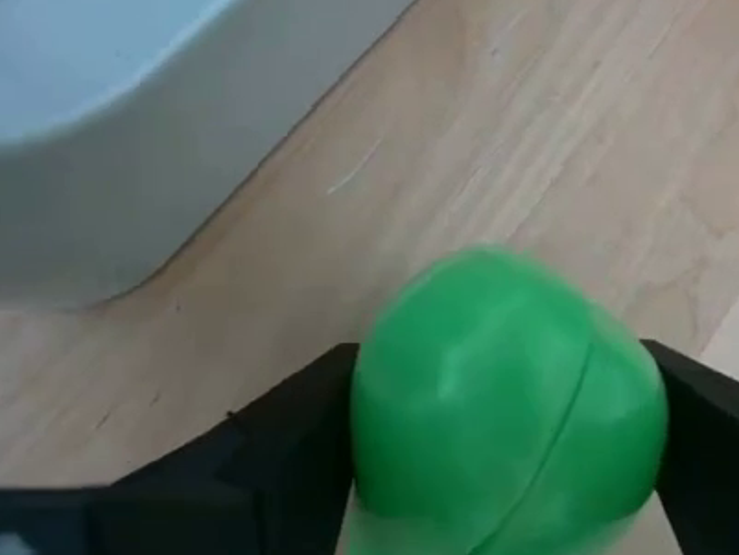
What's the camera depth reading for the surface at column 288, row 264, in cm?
12.2
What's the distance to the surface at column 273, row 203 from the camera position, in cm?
12.4
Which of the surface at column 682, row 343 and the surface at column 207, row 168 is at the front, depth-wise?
surface at column 207, row 168
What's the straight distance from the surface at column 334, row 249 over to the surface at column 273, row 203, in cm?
1.5
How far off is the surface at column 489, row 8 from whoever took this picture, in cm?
13.3
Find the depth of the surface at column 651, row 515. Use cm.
11.5
